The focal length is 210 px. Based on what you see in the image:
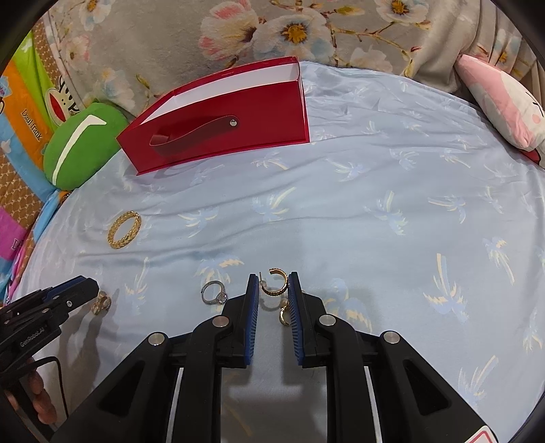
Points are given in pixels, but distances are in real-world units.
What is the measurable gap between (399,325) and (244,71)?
1.715ft

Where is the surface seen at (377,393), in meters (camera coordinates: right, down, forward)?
(0.038, 0.061, 0.053)

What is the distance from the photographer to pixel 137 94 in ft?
1.569

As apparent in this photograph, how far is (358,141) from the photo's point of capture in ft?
0.839

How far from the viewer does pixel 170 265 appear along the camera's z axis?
0.580 ft

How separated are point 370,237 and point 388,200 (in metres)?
0.051

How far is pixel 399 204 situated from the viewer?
0.570ft

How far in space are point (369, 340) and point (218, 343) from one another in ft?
0.193

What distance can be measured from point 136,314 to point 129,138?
292 mm

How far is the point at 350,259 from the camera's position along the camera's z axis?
149mm

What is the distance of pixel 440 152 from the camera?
0.219 metres

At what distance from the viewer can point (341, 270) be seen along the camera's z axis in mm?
145

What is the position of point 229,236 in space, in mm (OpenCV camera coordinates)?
(-40, 7, 186)

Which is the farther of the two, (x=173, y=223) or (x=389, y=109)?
(x=389, y=109)

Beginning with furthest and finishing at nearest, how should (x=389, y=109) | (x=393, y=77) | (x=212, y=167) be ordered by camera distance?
(x=393, y=77)
(x=389, y=109)
(x=212, y=167)

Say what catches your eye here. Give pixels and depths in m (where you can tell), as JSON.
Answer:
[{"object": "sheet", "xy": [375, 211], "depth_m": 0.173}, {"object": "silver ring", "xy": [215, 293]}, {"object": "gold half-hoop earring", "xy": [274, 283]}]

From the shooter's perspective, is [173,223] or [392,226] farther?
[173,223]

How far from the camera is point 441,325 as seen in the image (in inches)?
3.87
